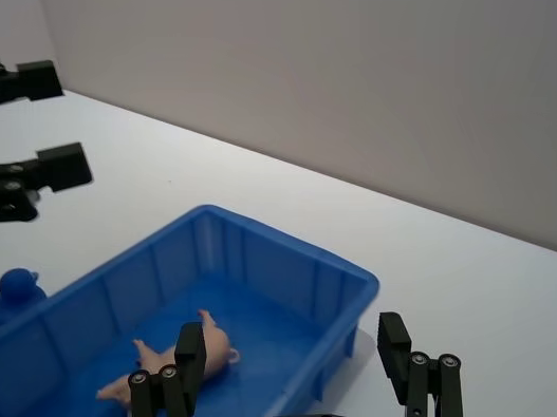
(1) How far off is the duck at pixel (7, 296) from whoever took this picture, in cm? Roughly is fine. Digits only.
Solution: 33
(2) Quick one: the surface at (531, 342) or the surface at (162, 116), which is farther out from the camera?
Solution: surface at (162, 116)
(3) what is distance of the pig at pixel (216, 352) to the camera
Give it in cm. Roughly is fine. Digits only.
Solution: 30
(4) what depth is the surface at (275, 371) at
Give it in cm. Roughly is fine. Digits only.
Solution: 31
(5) Depth estimate for the surface at (363, 385), please. Give it in cm. Roughly is fine. Digits only.
Solution: 31
(6) Tell me how far it is between the surface at (162, 116) and the duck at pixel (7, 296). Give it in cm. Roughly is fine. Digits only.
Solution: 47
(7) between the surface at (119, 65) and the surface at (216, 308) which is further from camera
Solution: surface at (119, 65)
(8) From this vantage point, how far off is the surface at (488, 189), in cm? Roughly is fine. Digits only.
Solution: 47
